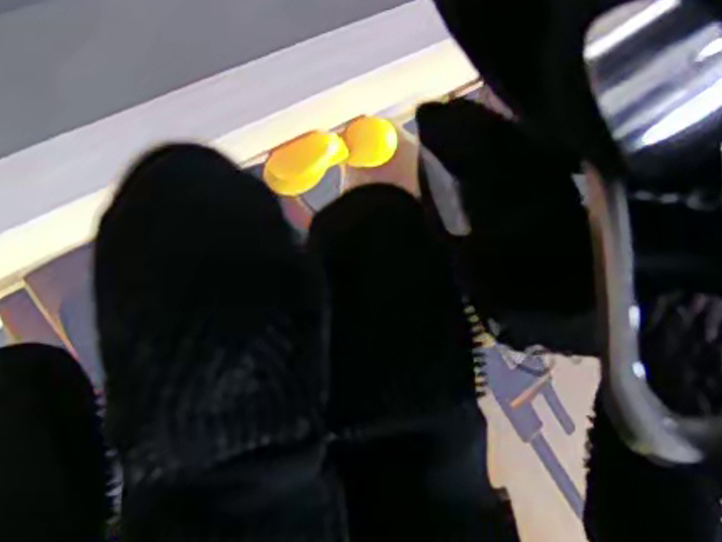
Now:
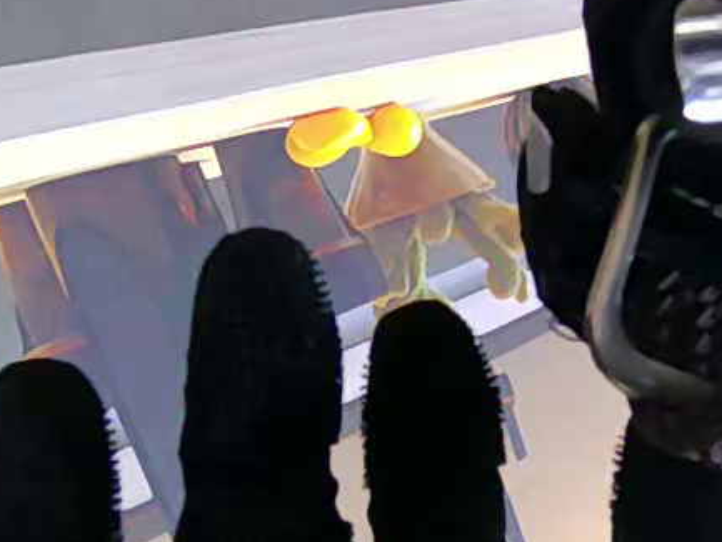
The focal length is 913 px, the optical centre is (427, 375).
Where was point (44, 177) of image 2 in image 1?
[38, 261]
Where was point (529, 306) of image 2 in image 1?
hidden
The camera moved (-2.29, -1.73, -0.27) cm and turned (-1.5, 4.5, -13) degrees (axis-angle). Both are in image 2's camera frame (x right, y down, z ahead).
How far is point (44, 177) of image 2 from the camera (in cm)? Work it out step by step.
In image 1: (38, 261)
Lens distortion: small
Corrected for the turn = (38, 261) rotated by (1.5, -4.5, 13) degrees = (-11, 136)
Shift in x = -11 − 44 = -55 px
Pixels from centre = -11 − 427 = -438 px
Depth = (focal length × move right − pixels from centre × move ahead) ÷ shift = (913 × (-2.29) − (-438) × (-0.27)) ÷ (-55) = (-2090.77 − 118.26) ÷ (-55) = -2209.03 ÷ (-55) = 40.2 cm
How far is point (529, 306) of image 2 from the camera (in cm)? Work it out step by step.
In image 1: hidden, so can't triangulate
Depth by eye ≈ 58.7 cm
